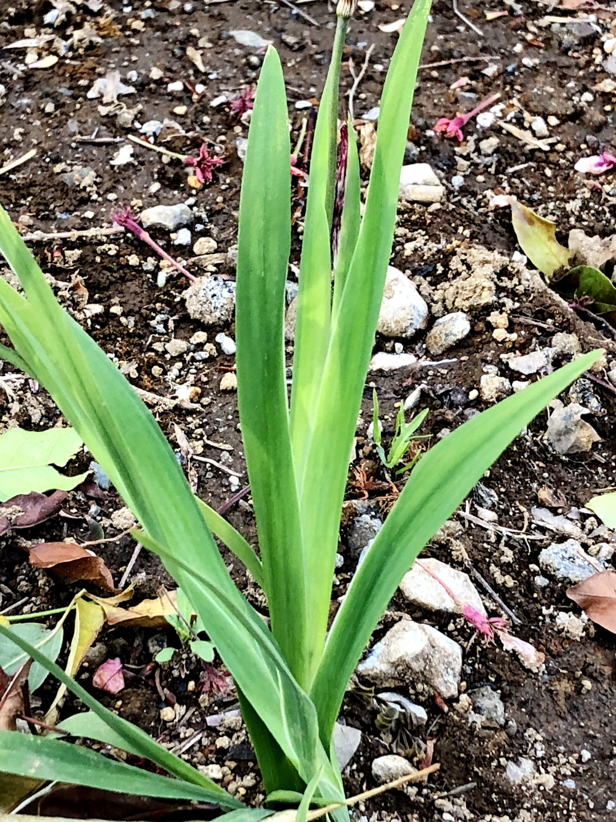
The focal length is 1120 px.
From where this photo was taken, how far away is the dead leaf fragment at x=140, y=611, in cm? 51.4
From where this photo was taken, how far away is the green broad leaf at x=269, y=363, in cm? 39.3
From where this photo was taken, how far away is the gray stone at x=415, y=659, in cm? 50.9
From where this photo was taken, how far away is the point at x=219, y=149, in cm? 76.5
From where this photo was taken, how far away is the point at x=457, y=559, in cm? 55.7
From where this photo was taken, how far away is the point at x=362, y=321, in cm? 41.5
How far into the scene is the point at x=261, y=289, counting from the camera, in cm? 39.1
Estimate the real-world distance between the gray stone at x=415, y=659 and the dead leaf fragment at x=140, y=611. (Unit: cm) 12.8
